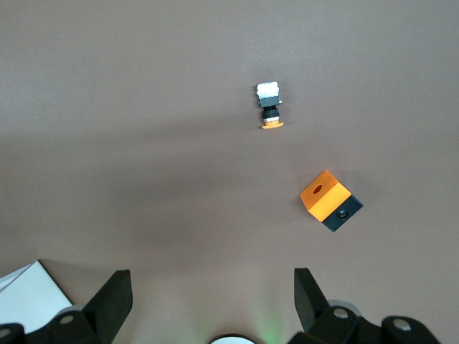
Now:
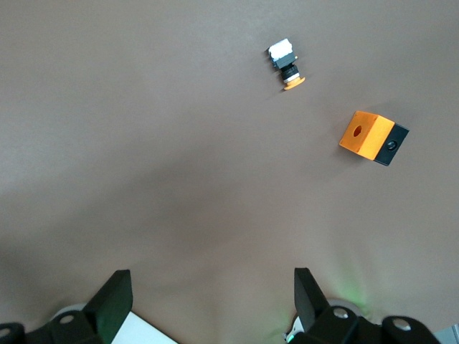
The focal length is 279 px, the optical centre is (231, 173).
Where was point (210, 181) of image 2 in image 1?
[167, 188]
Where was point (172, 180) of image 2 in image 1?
[132, 174]
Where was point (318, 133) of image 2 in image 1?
[282, 178]
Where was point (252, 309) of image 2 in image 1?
[171, 320]
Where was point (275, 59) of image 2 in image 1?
[260, 97]
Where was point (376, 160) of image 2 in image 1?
[324, 223]
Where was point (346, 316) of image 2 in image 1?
on the gripper
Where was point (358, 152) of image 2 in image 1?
[310, 209]
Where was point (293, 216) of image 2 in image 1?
[236, 246]
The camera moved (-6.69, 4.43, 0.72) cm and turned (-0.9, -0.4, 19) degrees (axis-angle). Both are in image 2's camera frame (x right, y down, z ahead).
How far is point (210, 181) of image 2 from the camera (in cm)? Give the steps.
Match in image 1: (167, 188)
Lens distortion: small
Corrected for the turn = (167, 188) rotated by (0.9, 0.4, -19) degrees = (177, 203)
Disparity in x = 177 - 210 = -33 px
Pixels from centre = 177 - 231 = -54 px
Depth = (focal length × move right - pixels from centre × move ahead) / disparity = (279 × (-6.69) - (-54) × 0.72) / (-33) = (-1866.51 - (-38.88)) / (-33) = -1827.63 / (-33) = 55.4 cm
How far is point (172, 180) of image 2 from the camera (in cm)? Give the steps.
Match in image 1: (132, 174)
Lens distortion: small
Corrected for the turn = (132, 174) rotated by (0.9, 0.4, -19) degrees = (139, 201)
Disparity in x = 139 - 172 = -33 px
Pixels from centre = 139 - 231 = -92 px
Depth = (focal length × move right - pixels from centre × move ahead) / disparity = (279 × (-6.69) - (-92) × 0.72) / (-33) = (-1866.51 - (-66.24)) / (-33) = -1800.27 / (-33) = 54.6 cm
